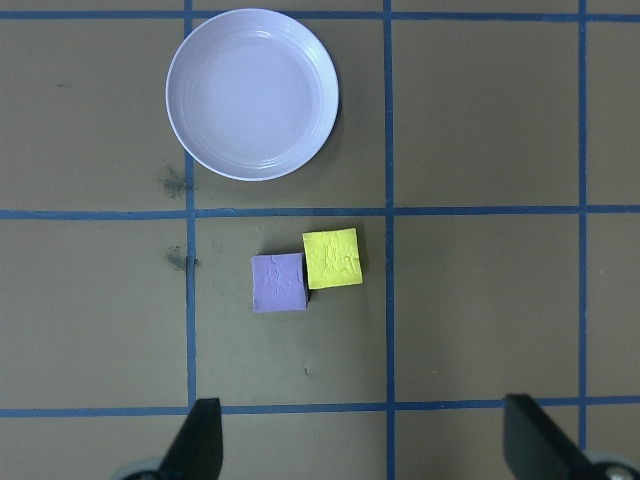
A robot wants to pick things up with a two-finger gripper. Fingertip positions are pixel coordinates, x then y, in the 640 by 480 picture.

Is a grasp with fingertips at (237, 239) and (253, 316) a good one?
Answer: No

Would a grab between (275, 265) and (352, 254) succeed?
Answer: No

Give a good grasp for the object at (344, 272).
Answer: [[300, 230], [311, 308]]

